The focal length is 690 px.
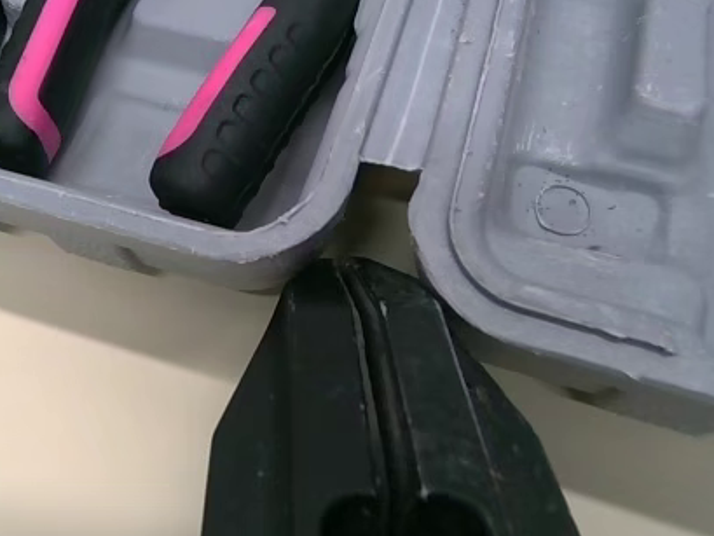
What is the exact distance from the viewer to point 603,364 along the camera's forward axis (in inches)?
2.91

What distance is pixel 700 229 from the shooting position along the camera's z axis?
97 millimetres

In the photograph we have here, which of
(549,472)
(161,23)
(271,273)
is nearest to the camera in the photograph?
(549,472)

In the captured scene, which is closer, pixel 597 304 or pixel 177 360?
pixel 597 304

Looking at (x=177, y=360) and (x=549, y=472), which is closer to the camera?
(x=549, y=472)

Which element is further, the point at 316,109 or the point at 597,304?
the point at 316,109

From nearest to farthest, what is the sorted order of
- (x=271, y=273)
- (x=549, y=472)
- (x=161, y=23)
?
(x=549, y=472) < (x=271, y=273) < (x=161, y=23)

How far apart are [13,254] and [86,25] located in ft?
0.12

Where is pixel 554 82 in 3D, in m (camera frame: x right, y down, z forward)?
(0.029, -0.027, 0.103)

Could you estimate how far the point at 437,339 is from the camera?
0.07m

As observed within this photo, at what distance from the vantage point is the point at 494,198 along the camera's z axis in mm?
87

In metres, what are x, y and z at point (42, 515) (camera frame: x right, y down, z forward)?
(-0.041, 0.033, 0.089)

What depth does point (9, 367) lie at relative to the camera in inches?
3.79

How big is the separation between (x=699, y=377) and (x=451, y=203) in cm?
3.1

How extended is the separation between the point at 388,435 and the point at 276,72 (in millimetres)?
55

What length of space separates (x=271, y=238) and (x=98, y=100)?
4.8 cm

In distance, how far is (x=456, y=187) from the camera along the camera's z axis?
0.08 meters

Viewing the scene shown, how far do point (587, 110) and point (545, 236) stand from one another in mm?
22

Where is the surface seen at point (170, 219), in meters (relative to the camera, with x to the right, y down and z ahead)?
(-0.023, -0.006, 0.082)

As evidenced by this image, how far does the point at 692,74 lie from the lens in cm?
10.1

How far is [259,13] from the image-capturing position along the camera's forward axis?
0.10 metres

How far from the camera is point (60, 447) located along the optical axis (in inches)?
3.64

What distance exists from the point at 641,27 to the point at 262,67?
58 millimetres
